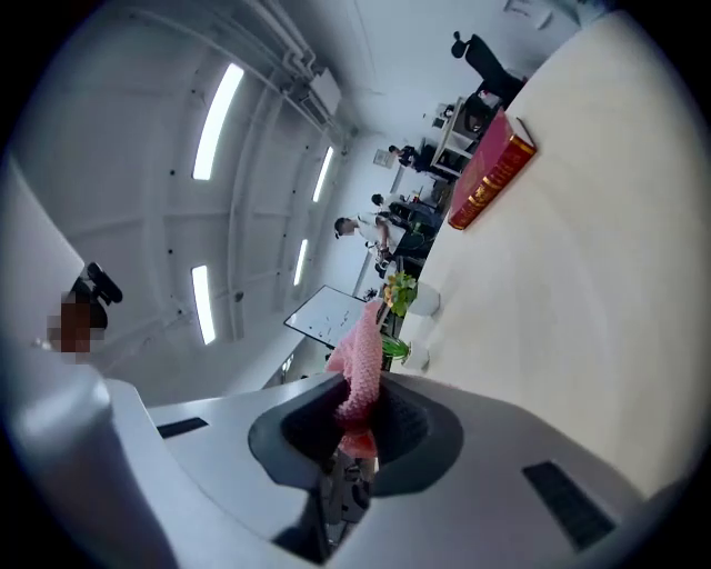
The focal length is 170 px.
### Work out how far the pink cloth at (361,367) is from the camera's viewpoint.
8 centimetres.

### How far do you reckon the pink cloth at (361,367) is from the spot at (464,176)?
54 centimetres.

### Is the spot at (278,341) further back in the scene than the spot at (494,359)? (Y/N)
Y.

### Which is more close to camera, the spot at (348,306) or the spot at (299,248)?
The spot at (348,306).

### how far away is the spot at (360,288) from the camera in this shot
510 centimetres.

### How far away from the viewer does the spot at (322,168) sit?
318 centimetres.

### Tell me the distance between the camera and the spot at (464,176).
37 centimetres.

